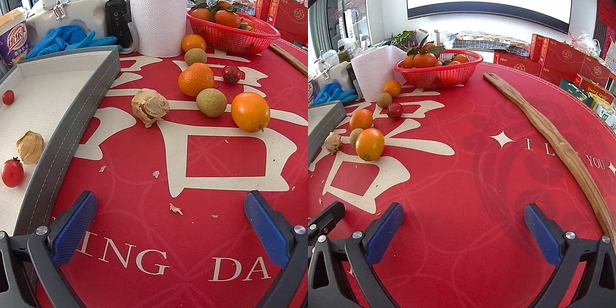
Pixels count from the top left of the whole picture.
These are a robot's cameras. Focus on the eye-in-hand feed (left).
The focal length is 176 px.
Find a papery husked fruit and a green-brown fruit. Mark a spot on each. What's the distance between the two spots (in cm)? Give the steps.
Papery husked fruit: pixel (150, 106), depth ~ 13.5 cm
Green-brown fruit: pixel (211, 102), depth ~ 14.2 cm
Difference across the image ~ 5.1 cm
Depth difference = 14.2 - 13.5 = 0.7 cm
Total distance = sqrt(difference across the image**2 + depth difference**2) = sqrt(5.1**2 + 0.7**2) = 5.1 cm
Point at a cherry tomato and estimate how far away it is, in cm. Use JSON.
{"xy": [231, 74], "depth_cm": 17.5}
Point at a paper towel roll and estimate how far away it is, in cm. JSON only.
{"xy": [159, 22], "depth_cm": 18.6}
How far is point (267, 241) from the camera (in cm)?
7.1
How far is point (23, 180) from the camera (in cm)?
11.2
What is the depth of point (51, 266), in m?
0.042
